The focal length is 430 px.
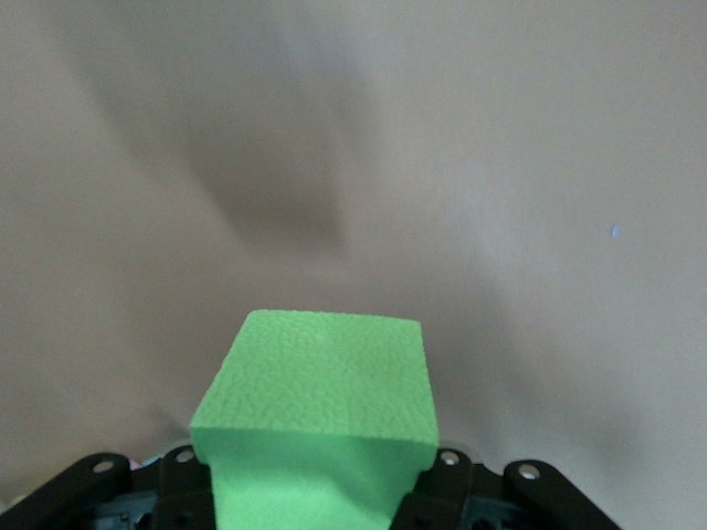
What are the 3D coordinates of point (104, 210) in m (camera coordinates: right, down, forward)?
(-0.153, -0.036, 0.258)

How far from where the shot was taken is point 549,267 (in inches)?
10.25

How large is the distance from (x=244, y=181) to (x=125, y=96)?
0.077 meters

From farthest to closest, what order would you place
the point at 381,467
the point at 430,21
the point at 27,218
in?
the point at 27,218
the point at 430,21
the point at 381,467

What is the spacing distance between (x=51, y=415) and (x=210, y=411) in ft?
1.011

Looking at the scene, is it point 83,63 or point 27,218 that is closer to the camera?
point 83,63

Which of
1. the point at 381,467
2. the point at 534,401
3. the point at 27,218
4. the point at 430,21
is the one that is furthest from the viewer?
the point at 534,401

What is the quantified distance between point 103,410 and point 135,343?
73mm

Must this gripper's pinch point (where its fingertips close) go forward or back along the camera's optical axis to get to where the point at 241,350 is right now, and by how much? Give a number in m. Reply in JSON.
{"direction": "back", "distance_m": 0.034}

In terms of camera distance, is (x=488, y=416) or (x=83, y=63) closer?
(x=83, y=63)

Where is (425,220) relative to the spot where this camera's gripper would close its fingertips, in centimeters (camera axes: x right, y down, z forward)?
(5.1, -9.1, 8.8)

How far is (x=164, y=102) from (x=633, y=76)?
24.6 centimetres

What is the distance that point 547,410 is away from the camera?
12.02 inches

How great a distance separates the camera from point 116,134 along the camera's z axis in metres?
0.239

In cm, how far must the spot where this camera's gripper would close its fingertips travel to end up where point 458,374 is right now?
15.5

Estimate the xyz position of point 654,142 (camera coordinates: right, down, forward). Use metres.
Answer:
(0.160, -0.068, 0.228)

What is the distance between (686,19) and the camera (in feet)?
0.672

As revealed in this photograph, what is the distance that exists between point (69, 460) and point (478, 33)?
16.83 inches

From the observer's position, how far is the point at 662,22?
20.6 centimetres

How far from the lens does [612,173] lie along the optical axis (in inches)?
9.28

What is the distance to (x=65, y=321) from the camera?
0.293 metres

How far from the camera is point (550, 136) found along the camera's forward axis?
229 mm

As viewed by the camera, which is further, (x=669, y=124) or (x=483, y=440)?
(x=483, y=440)

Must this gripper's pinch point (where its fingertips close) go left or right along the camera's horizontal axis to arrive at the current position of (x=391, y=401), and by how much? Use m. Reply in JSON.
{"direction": "right", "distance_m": 0.019}

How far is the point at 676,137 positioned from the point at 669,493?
278mm

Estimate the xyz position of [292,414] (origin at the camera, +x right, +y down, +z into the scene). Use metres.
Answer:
(-0.016, 0.036, 0.107)

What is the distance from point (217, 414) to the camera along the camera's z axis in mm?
107
